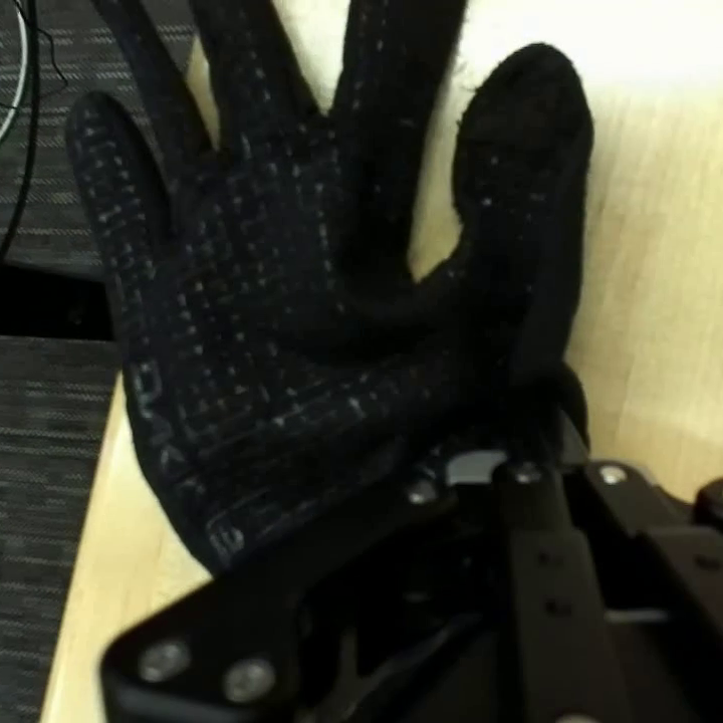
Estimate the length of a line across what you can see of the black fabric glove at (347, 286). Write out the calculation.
Real size ≈ 11.8 cm
Opposite edges: (107, 286), (578, 286)
Size in pixels = 578 - 107 = 471 px
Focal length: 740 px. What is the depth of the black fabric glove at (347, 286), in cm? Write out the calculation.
Distance from the camera = focal length × real size / size in pixels = 740 × 11.8 / 471 = 18.5 cm
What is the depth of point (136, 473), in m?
0.20
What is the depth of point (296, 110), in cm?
18.8
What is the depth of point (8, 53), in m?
1.27
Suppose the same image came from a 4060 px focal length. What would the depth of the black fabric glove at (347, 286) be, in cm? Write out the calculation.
Distance from the camera = focal length × real size / size in pixels = 4060 × 11.8 / 471 = 101.7 cm
